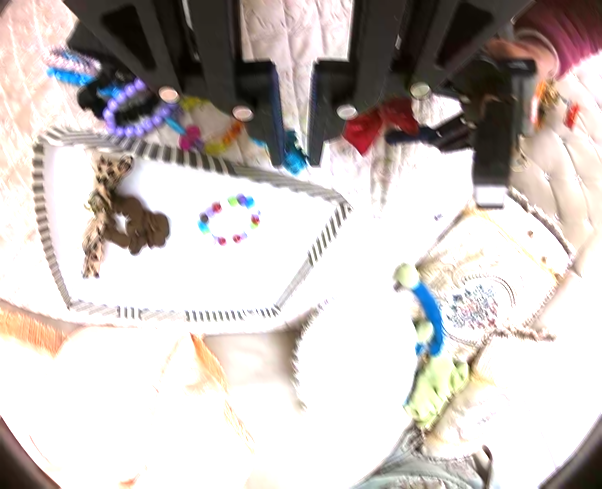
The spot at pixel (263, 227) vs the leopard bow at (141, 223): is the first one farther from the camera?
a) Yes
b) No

a

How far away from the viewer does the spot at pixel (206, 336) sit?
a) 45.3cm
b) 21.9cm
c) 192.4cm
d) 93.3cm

a

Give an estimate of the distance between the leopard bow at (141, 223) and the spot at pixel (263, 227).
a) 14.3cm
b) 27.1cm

a

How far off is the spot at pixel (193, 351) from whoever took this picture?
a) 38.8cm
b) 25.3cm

a

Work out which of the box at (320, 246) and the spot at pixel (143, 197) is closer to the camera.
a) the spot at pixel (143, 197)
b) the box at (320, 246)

a

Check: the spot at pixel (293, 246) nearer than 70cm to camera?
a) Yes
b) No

a

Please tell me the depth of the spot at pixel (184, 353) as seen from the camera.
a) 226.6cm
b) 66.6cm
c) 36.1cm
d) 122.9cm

c

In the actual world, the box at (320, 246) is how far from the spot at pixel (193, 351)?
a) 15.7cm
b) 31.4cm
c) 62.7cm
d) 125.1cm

b

